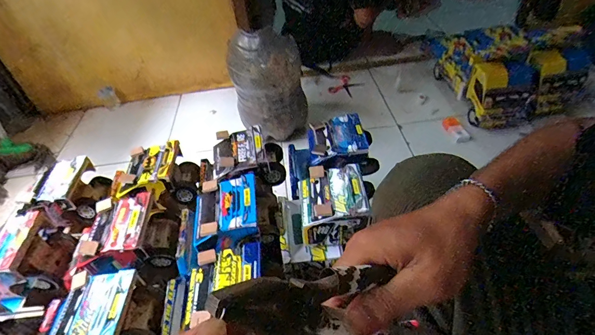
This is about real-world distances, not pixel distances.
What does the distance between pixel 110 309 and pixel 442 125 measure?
1.016m

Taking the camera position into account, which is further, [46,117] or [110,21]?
[46,117]

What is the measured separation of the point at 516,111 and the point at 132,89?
1346 millimetres

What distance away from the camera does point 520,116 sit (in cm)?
102.0

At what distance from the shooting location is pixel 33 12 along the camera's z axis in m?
1.100

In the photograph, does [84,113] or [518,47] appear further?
[84,113]

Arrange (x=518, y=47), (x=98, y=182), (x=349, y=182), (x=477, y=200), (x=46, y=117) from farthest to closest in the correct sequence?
(x=46, y=117)
(x=518, y=47)
(x=98, y=182)
(x=349, y=182)
(x=477, y=200)

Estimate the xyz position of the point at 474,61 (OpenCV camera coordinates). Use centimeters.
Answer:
(53.5, -31.9, 102.0)

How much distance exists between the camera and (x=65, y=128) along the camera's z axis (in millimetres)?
1262

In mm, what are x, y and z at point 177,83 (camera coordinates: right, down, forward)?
(-473, -330, 1331)

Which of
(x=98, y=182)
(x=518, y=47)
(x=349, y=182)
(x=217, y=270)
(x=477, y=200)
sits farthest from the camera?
(x=518, y=47)

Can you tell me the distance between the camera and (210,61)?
50.10 inches

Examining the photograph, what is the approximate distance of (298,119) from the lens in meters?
1.091

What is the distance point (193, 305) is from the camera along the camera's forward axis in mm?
432

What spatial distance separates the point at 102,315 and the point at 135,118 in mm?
1002

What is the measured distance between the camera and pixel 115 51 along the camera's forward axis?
1.229 m

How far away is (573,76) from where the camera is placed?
3.330ft

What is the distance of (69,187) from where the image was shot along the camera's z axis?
577 mm

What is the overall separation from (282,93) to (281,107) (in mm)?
45

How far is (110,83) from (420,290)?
4.616ft

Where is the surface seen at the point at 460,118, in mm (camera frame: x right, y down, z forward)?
(518, -154, 1075)

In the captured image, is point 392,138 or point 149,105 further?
point 149,105

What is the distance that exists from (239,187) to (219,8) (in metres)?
0.834
